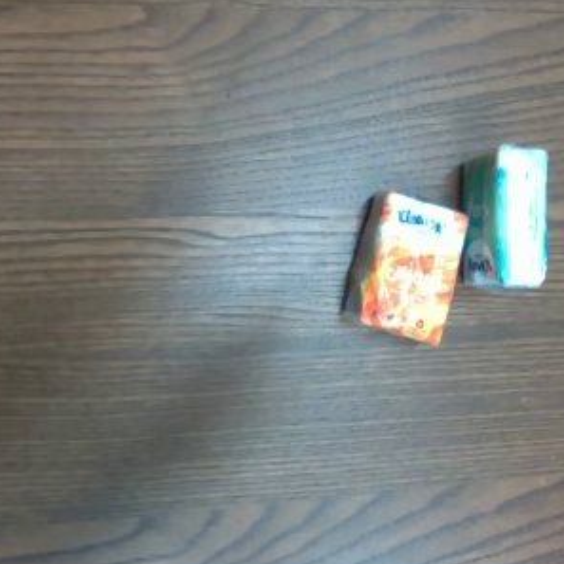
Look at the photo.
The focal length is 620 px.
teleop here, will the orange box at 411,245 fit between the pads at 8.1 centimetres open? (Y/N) Y.
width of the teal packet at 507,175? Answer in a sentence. In reality, the teal packet at 507,175 is 4.1 centimetres wide.
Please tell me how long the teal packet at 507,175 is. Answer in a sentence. Lengthwise, the teal packet at 507,175 comes in at around 7.4 centimetres.
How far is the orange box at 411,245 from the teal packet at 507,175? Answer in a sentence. From the orange box at 411,245 to the teal packet at 507,175 it is 6.2 centimetres.
